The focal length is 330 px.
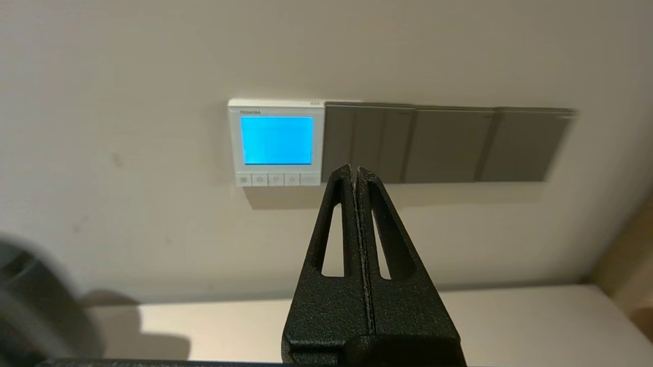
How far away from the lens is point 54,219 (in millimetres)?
361

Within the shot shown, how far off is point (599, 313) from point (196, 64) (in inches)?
22.52

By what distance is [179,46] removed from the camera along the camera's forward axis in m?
0.27

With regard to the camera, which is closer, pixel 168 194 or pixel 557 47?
pixel 557 47

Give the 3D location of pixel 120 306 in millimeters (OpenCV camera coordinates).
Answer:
(-285, 163, 451)

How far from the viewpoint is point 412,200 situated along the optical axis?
0.39 meters

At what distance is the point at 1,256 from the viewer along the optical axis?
186mm

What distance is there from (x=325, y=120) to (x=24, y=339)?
0.944 feet

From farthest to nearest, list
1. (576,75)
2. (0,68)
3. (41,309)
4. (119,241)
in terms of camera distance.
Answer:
(119,241) > (576,75) > (0,68) > (41,309)

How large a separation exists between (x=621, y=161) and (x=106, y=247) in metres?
0.61

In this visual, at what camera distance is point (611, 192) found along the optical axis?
15.99 inches

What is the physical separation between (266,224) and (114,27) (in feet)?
0.77

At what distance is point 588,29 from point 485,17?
0.10m

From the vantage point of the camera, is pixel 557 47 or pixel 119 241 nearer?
pixel 557 47

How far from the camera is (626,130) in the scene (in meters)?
0.35

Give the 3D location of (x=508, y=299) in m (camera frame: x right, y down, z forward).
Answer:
(0.248, 0.153, 0.451)

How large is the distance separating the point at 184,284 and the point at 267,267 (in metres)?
0.11

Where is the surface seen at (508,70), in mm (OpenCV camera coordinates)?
(169, -110, 307)

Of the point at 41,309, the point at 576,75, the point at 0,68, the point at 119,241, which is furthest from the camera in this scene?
the point at 119,241

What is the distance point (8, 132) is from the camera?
0.989 ft

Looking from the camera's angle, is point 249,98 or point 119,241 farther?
point 119,241

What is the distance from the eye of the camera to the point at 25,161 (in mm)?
319

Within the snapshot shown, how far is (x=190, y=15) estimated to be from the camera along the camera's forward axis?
0.26 m
